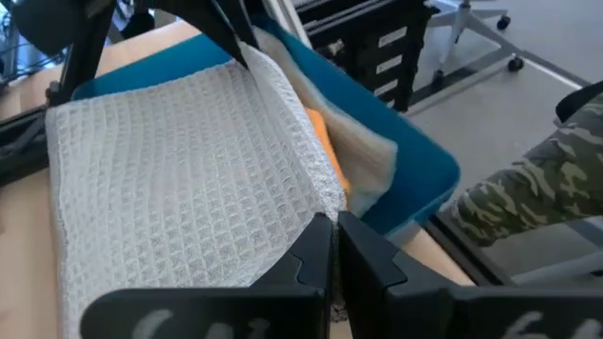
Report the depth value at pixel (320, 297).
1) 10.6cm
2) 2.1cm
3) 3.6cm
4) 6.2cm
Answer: 3
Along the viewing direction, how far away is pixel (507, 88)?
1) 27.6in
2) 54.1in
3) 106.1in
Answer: 2
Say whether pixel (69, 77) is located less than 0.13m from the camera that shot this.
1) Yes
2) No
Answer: 2
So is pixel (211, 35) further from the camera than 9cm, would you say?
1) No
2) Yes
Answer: 2
